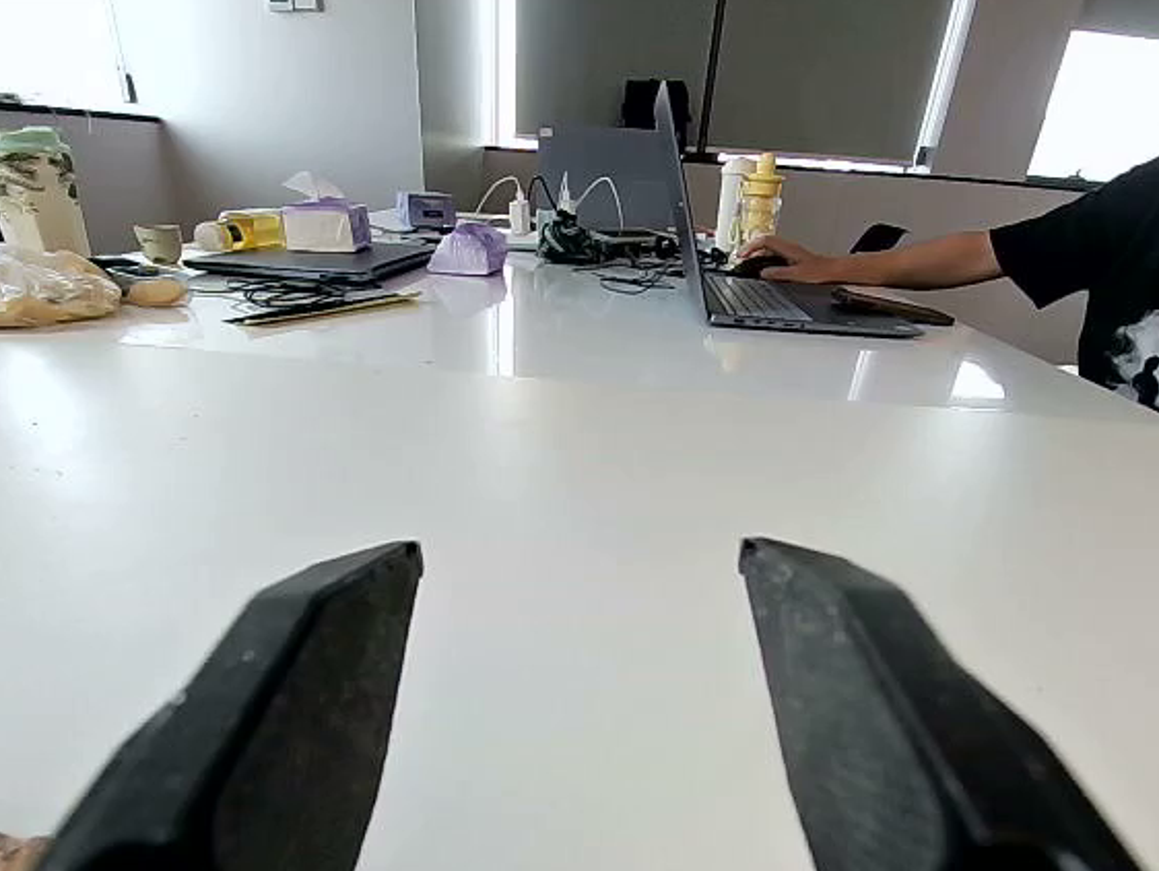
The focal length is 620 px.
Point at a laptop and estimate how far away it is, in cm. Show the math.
Location: (361, 267)
Edges: (205, 272), (428, 261)
Span in pixels = √((428 - 205)² + (272 - 261)²) = 223 px
True span ≈ 27.7 cm
Distance = focal length × true span / span in pixels = 620 × 27.7 / 223 = 77.0 cm
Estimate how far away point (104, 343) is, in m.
0.487
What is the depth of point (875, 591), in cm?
7.2
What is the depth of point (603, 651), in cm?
21.0
